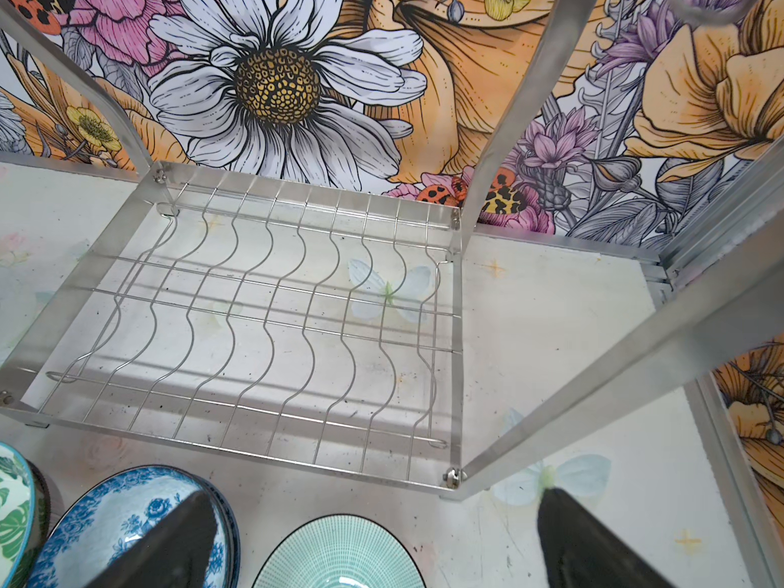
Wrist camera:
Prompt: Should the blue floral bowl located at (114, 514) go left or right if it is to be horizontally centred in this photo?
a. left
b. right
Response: b. right

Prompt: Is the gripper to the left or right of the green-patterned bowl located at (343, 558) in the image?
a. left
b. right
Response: b. right

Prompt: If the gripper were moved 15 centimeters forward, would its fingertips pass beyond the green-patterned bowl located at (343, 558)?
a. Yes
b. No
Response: a. Yes

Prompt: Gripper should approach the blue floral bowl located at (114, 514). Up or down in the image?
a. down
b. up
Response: a. down

